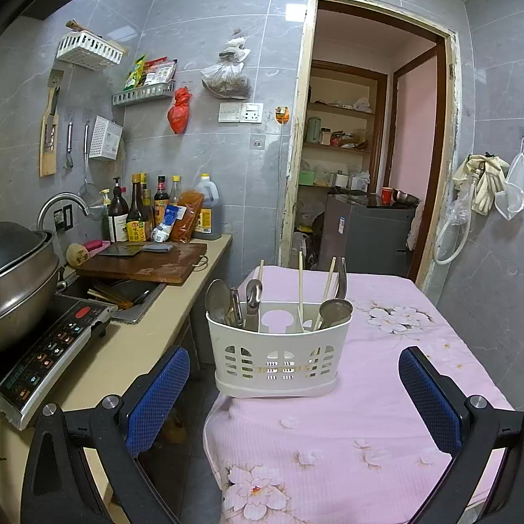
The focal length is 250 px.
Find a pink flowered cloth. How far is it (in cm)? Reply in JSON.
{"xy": [381, 421], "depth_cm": 29.9}
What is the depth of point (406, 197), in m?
1.46
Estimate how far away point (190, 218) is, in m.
0.85
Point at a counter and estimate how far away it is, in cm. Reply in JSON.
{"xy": [105, 359], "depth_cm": 32.3}
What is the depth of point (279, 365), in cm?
31.0
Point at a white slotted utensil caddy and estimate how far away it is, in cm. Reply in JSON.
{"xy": [278, 351], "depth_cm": 29.9}
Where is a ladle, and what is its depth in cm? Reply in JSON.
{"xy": [336, 310], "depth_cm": 32.5}
